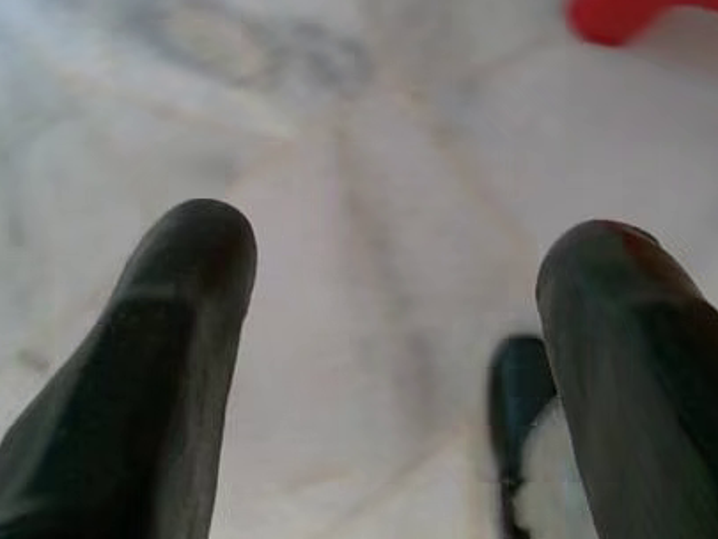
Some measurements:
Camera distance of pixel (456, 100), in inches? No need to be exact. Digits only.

26

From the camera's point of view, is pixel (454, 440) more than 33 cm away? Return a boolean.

True

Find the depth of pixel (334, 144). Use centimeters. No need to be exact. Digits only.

66

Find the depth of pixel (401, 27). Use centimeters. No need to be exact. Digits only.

66

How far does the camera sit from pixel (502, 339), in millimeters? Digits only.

644

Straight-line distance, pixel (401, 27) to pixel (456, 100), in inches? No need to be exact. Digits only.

3

